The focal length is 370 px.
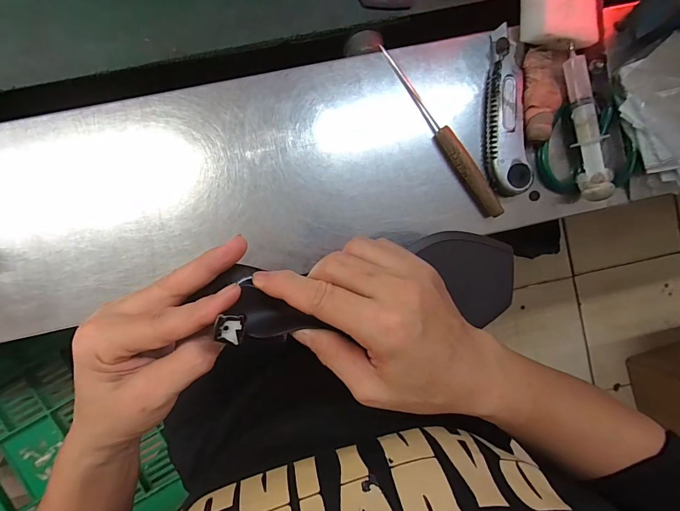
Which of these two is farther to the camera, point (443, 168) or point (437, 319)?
point (443, 168)

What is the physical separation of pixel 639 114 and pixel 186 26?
45.1 centimetres

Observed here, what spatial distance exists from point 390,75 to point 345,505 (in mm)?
354

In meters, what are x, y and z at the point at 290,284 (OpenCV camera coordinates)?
(-0.028, 0.016, 0.210)

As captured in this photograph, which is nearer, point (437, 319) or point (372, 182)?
point (437, 319)

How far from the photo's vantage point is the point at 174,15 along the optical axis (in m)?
0.364

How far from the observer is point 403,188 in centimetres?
36.4

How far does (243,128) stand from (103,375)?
244 millimetres

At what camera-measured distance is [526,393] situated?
227mm

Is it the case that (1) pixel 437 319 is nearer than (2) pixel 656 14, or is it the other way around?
(1) pixel 437 319

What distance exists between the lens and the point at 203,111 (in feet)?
1.156

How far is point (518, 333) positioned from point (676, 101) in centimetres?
104.0

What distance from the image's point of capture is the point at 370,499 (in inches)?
7.84

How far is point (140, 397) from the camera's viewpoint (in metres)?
0.205

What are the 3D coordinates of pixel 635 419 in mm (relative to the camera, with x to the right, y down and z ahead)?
(222, 123, 276)

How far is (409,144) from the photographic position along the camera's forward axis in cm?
36.4

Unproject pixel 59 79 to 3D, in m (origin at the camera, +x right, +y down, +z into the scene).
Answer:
(-0.275, -0.172, 0.360)

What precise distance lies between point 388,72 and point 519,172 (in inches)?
6.35

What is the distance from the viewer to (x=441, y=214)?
0.367 metres

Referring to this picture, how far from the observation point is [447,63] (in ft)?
1.196

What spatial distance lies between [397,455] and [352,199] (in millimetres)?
225
